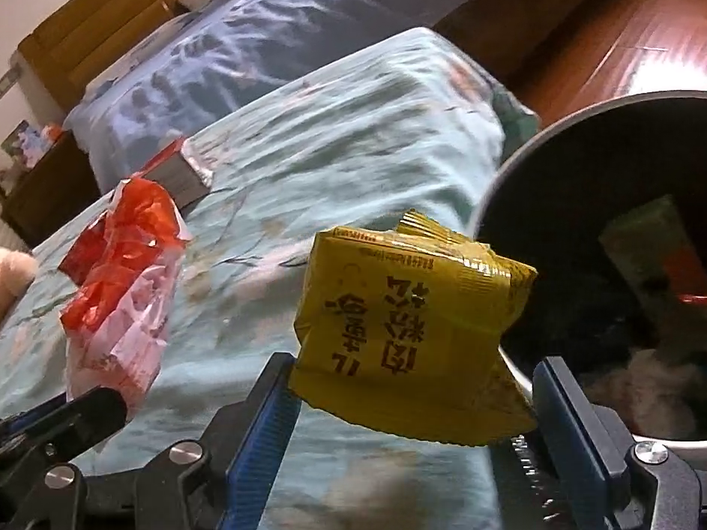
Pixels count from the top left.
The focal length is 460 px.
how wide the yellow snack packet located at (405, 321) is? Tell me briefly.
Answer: Something like 49 mm.
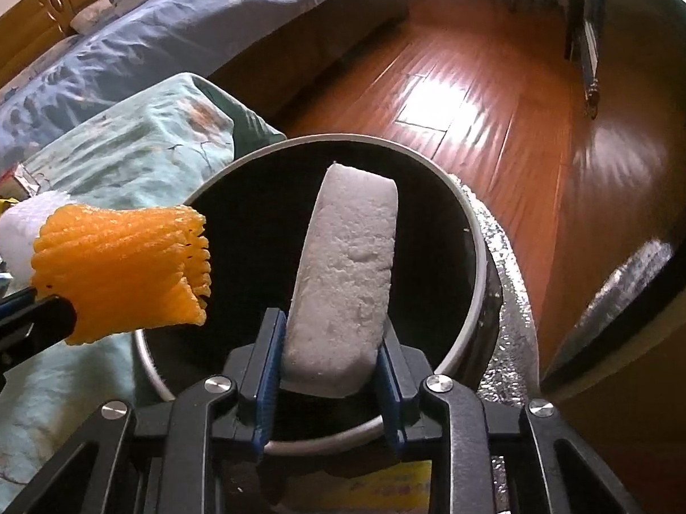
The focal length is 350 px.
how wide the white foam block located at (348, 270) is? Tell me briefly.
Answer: Something like 29 mm.
